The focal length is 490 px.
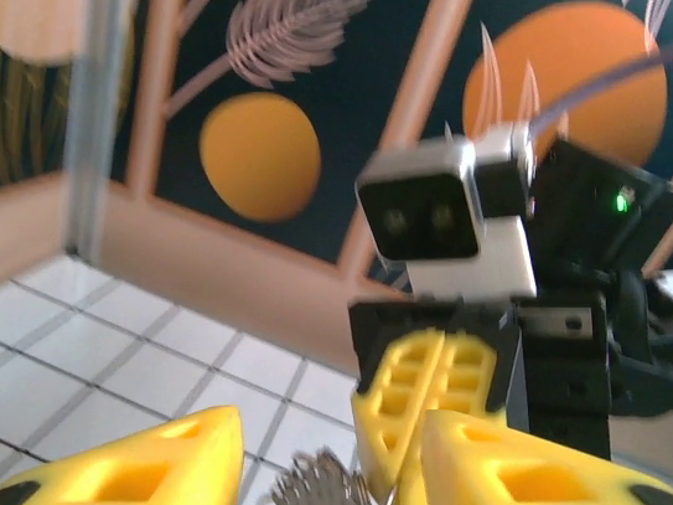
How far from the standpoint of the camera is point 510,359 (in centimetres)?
16.2

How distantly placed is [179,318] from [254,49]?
38.0 centimetres

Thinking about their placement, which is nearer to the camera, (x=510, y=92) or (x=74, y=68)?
(x=510, y=92)

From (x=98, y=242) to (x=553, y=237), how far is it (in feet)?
2.44

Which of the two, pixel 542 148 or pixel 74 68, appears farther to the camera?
pixel 74 68

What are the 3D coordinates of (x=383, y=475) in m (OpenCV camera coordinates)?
(0.013, 0.064, 0.140)

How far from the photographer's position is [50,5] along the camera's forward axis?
577 mm

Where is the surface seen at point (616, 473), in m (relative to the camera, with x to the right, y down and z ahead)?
(0.039, 0.030, 0.068)

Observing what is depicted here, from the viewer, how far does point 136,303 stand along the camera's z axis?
2.244ft

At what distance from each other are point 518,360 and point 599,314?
45 millimetres

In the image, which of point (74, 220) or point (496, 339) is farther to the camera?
point (74, 220)

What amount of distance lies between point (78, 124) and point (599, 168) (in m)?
0.69

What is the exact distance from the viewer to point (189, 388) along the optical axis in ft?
1.88

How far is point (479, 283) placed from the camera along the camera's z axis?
0.668 feet

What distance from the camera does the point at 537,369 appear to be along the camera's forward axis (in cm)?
19.3

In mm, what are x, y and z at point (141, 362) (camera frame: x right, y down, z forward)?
(-236, 133, 586)

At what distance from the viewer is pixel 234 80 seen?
663 millimetres

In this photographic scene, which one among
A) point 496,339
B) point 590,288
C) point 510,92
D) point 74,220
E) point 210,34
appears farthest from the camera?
point 74,220

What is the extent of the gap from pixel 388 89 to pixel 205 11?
0.863ft

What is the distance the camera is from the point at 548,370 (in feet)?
0.63

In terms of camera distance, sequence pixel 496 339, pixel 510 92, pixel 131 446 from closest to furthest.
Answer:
pixel 131 446
pixel 496 339
pixel 510 92

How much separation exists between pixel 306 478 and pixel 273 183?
1.920 ft

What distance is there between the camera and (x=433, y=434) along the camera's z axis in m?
0.09
